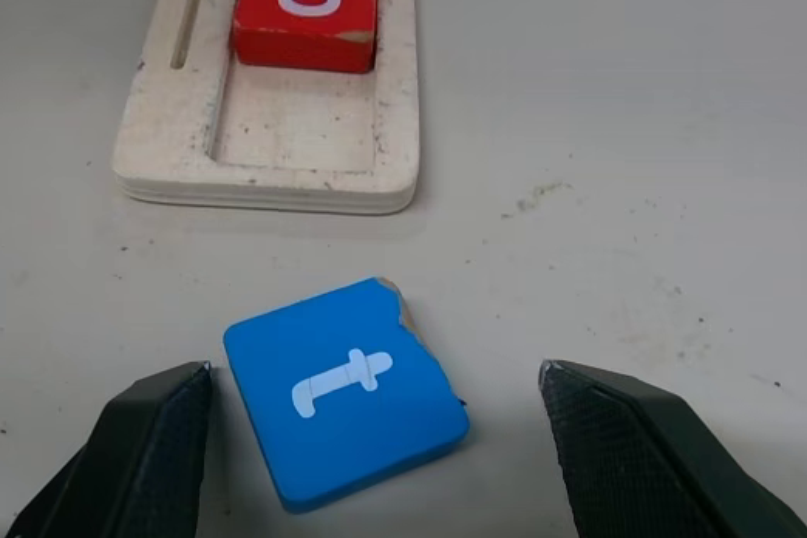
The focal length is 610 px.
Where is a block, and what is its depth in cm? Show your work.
Pixel: (305, 13)
Opposite edges: (237, 10), (376, 10)
Size in the image = 376 - 237 = 139 px
Real size ≈ 3.0 cm
Distance = focal length · real size / size in the image = 610 · 3.0 / 139 = 13.2 cm
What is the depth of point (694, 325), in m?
0.11
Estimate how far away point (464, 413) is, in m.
0.09
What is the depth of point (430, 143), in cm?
12.4
